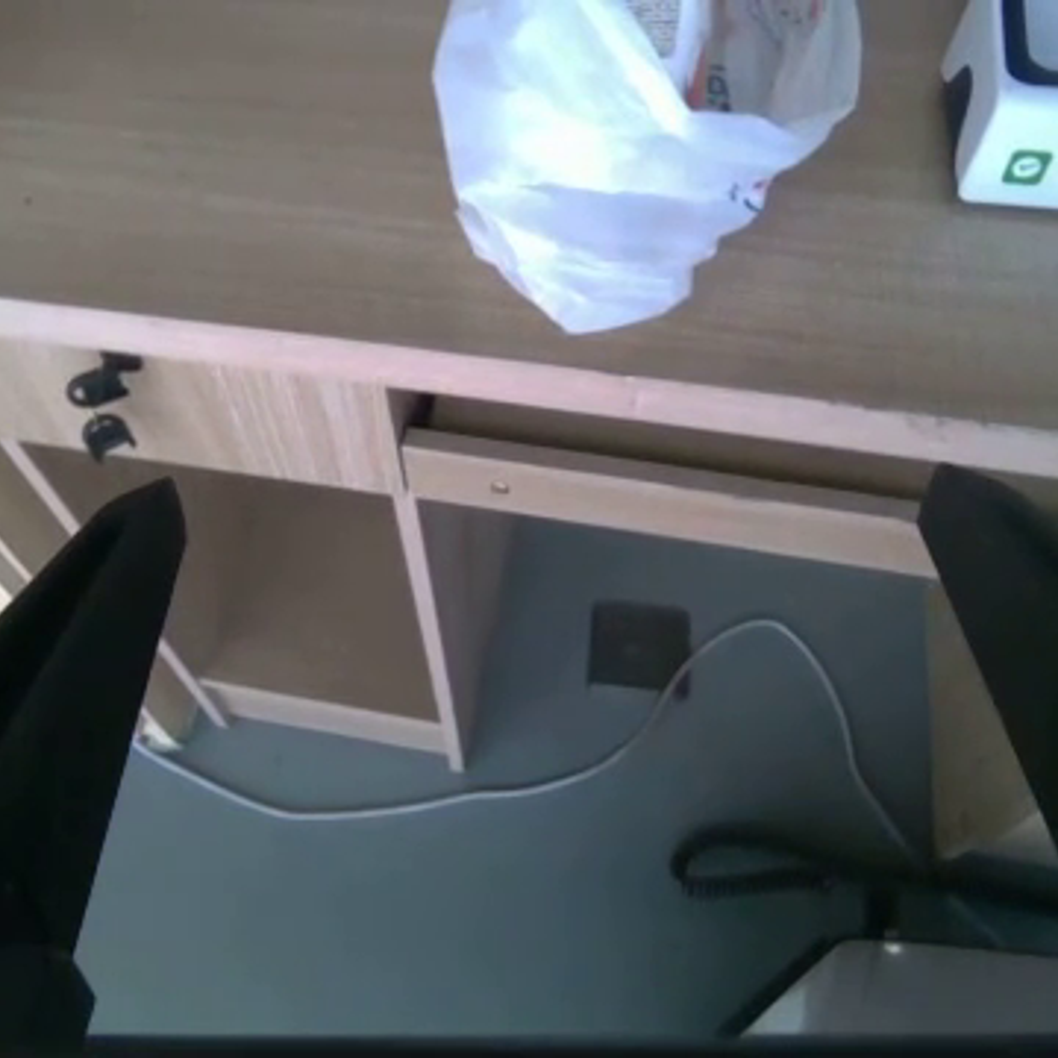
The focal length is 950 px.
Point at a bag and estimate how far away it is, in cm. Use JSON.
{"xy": [618, 163], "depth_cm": 35.7}
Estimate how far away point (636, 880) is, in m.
0.997
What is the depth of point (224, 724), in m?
1.098
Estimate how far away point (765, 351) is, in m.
0.427
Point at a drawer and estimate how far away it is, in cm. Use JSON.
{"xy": [265, 424], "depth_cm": 53.5}
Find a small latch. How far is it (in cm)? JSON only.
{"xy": [95, 386], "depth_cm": 49.7}
